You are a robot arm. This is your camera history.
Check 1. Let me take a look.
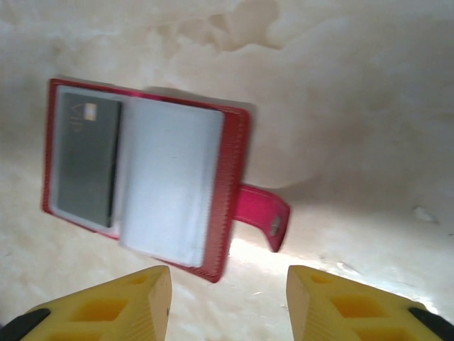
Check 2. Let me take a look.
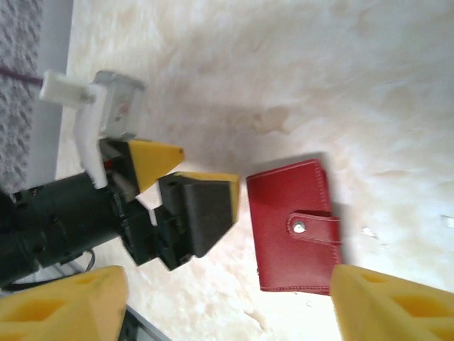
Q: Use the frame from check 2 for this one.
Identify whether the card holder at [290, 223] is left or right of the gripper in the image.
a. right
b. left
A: a
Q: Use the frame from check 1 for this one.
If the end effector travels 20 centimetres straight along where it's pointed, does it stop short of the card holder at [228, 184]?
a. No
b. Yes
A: a
